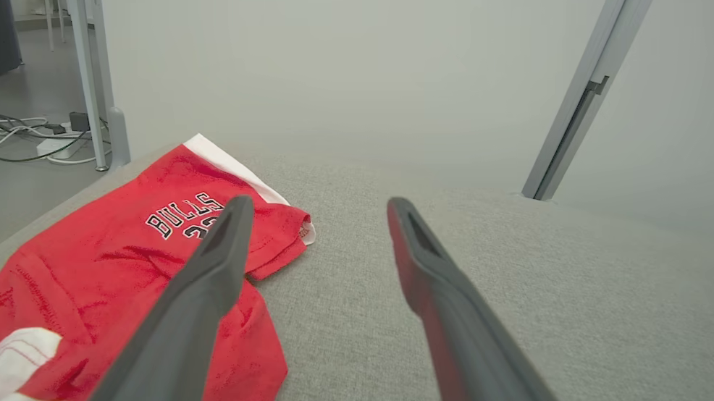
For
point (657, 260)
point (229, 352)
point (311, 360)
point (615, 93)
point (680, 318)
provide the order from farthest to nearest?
point (615, 93) > point (657, 260) > point (680, 318) > point (311, 360) > point (229, 352)

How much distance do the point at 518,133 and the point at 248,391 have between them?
0.698 meters

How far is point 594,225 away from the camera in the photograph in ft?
1.438

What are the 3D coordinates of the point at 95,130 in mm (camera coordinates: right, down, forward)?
(-759, -202, 949)

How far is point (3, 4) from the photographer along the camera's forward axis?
55.06 inches

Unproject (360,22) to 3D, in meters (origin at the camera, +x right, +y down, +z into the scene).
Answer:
(0.006, -0.339, 0.655)

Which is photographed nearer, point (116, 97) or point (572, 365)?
point (572, 365)

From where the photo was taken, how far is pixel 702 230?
29.72 inches

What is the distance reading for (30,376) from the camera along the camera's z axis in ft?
0.501

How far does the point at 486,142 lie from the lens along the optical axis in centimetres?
73.7

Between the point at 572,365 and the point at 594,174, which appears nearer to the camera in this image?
the point at 572,365

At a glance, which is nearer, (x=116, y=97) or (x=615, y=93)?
(x=615, y=93)

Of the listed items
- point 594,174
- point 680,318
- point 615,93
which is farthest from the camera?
point 594,174

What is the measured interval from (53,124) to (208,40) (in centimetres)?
95.2

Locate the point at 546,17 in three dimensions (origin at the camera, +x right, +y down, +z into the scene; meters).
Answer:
(0.328, -0.319, 0.613)

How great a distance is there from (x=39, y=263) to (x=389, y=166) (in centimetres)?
64.4

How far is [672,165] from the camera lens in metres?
0.705

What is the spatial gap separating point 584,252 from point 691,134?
52.5 cm

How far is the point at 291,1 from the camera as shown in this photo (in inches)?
25.70

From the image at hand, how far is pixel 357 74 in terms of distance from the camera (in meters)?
0.704

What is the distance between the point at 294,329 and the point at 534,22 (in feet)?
2.154

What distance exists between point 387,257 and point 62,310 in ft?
0.749

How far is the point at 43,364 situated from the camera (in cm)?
16.1
